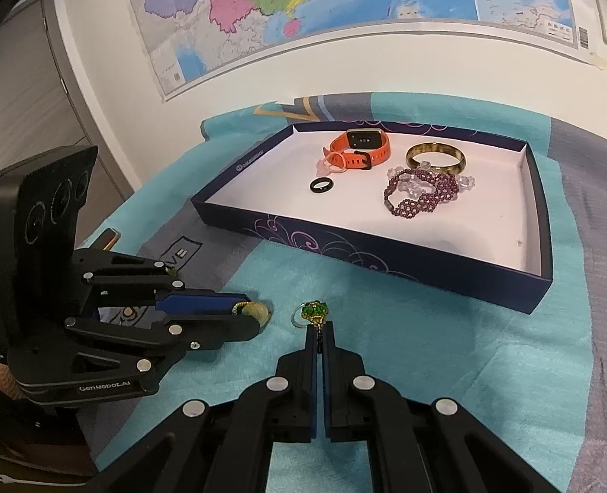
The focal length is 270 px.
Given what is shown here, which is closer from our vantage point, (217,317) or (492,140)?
(217,317)

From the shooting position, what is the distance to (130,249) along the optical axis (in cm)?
29.1

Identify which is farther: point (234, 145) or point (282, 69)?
point (234, 145)

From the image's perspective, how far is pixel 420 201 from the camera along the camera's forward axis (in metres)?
0.186

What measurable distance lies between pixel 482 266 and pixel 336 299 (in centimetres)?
8.7

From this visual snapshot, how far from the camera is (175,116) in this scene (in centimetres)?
65.9

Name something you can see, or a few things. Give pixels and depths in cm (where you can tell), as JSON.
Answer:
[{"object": "green beaded ring", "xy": [313, 313]}, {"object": "teal cloth", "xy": [424, 348], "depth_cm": 11.9}]

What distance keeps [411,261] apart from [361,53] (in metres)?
0.336

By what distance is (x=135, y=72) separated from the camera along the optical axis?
0.609m

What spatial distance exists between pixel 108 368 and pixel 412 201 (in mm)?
217

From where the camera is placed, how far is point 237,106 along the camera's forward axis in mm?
513

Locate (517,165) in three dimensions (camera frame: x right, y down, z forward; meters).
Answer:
(0.218, -0.089, 0.198)

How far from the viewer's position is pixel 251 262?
0.672ft

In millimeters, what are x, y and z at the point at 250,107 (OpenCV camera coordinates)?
(-108, -281, 478)

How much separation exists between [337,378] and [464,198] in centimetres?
18.3

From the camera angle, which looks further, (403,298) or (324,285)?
(324,285)

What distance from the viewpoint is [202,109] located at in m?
0.580

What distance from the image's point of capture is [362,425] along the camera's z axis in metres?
0.062
